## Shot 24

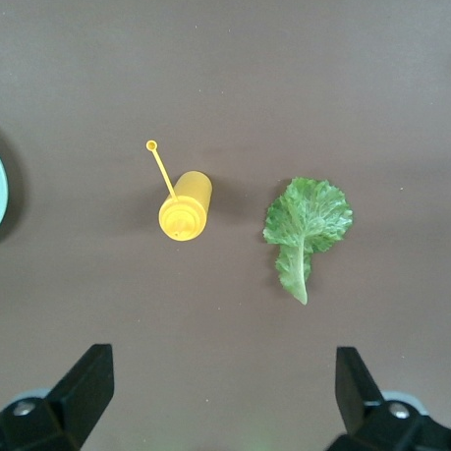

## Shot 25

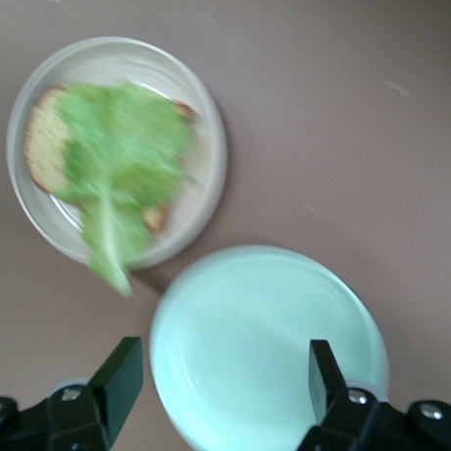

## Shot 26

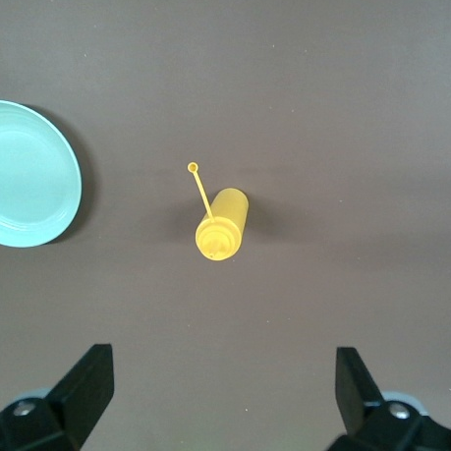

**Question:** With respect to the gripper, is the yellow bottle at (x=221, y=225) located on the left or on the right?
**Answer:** That's left.

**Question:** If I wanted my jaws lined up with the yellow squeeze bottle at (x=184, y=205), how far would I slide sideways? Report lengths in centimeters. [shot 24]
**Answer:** Just about 5.4 cm left.

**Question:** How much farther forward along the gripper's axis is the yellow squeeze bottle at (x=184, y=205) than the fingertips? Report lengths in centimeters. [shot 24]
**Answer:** About 21.1 cm, forward only.

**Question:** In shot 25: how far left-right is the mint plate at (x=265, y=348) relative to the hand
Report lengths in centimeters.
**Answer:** Something like 2.4 cm right.

